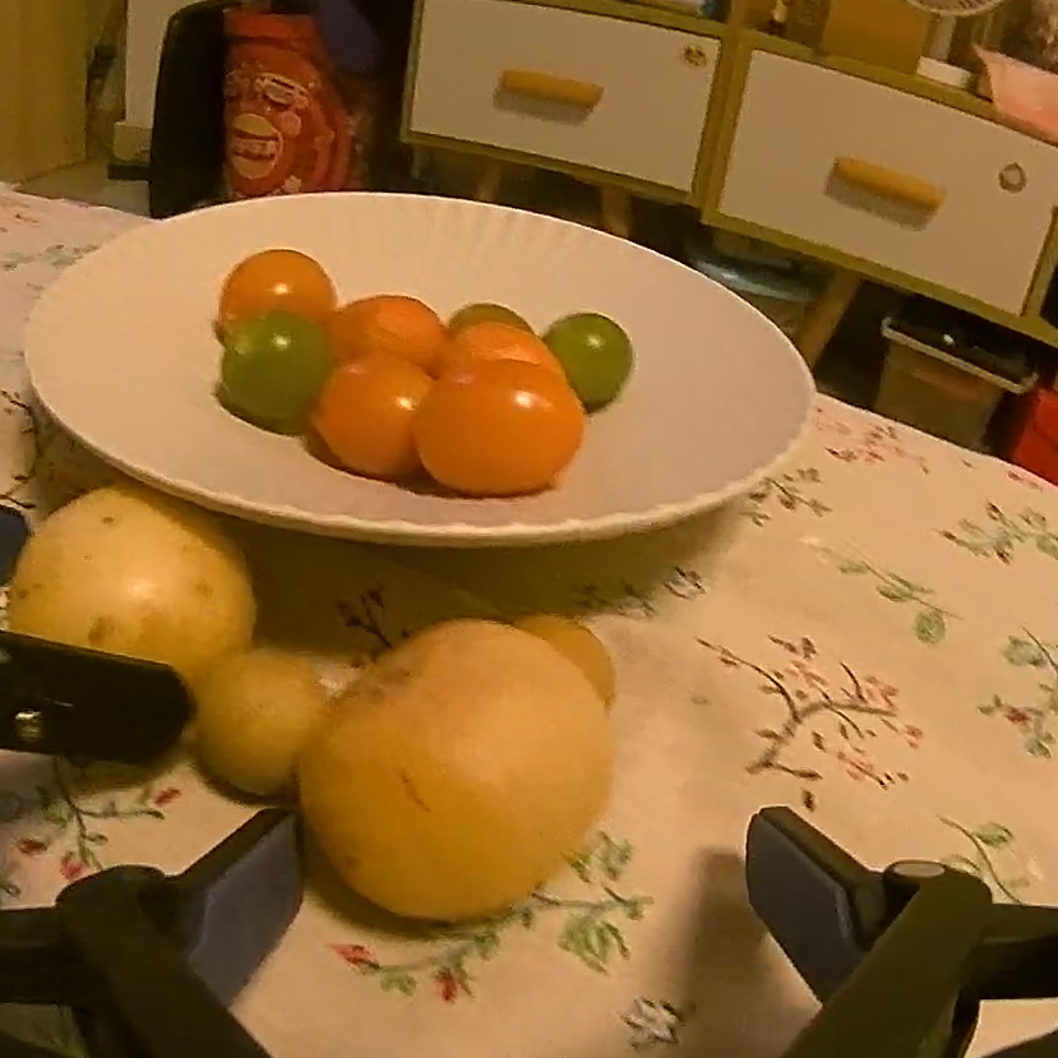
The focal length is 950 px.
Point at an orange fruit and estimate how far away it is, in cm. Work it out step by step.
Pixel: (500, 428)
Opposite edges: (415, 428), (583, 428)
Apparent span = 583 - 415 = 168 px
Real span ≈ 3.9 cm
Distance = focal length × real span / apparent span = 950 × 3.9 / 168 = 22.1 cm
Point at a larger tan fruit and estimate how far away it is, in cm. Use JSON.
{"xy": [457, 774], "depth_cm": 13.5}
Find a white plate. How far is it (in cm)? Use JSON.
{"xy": [124, 352], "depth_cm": 23.3}
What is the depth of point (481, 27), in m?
0.958
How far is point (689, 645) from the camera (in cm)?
20.6
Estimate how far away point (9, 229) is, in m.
0.375
